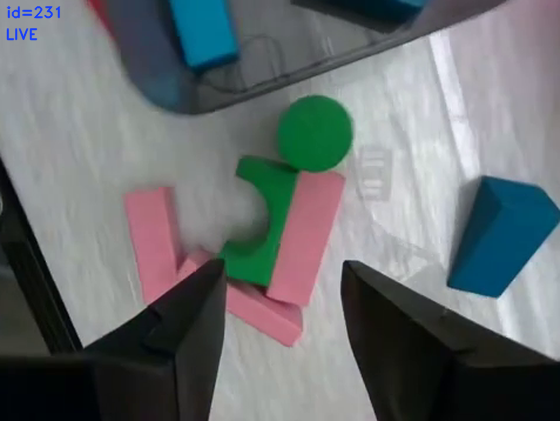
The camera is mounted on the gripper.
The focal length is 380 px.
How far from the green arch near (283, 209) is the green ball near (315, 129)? The direct distance between the green ball near (315, 129) and the green arch near (283, 209) works out to 5.8 centimetres.
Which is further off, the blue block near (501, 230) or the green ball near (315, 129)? Between the blue block near (501, 230) and the green ball near (315, 129), the greater distance from the camera belongs to the blue block.
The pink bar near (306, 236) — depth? In this image, the depth of the pink bar near (306, 236) is roughly 20.3 centimetres.
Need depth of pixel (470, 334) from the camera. Pixel (470, 334) lies at roughly 6.7 centimetres from the camera.
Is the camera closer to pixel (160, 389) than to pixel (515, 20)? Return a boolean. true
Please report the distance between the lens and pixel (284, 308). Relative to the camera, pixel (284, 308) sits at a depth of 21.2 centimetres.
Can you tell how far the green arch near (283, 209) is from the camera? Measured from the camera, the green arch near (283, 209) is 19.4 centimetres away.
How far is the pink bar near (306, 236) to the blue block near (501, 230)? The segment joining the pink bar near (306, 236) and the blue block near (501, 230) has a length of 9.7 centimetres.
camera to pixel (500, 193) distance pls Pixel (500, 193) lies at roughly 19.8 centimetres from the camera.
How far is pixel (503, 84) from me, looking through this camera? From the viewpoint of this photo, pixel (503, 84) is 19.8 centimetres away.
